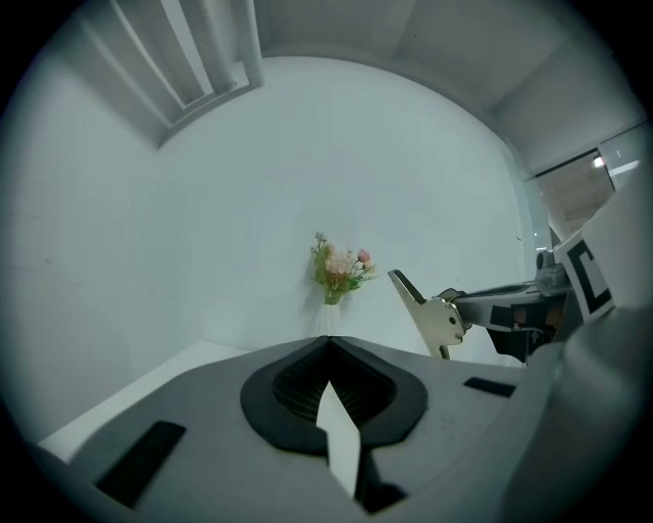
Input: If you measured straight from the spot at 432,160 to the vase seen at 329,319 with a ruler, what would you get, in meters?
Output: approximately 0.827 m
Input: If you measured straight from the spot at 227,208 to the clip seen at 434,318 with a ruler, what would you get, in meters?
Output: approximately 0.645 m
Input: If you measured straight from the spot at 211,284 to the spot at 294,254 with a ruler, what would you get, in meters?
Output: approximately 0.316 m
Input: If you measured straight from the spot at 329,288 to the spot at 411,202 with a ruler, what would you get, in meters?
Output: approximately 0.477 m
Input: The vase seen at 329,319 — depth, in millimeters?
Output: approximately 369 mm
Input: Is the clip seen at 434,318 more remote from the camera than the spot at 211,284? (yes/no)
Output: no
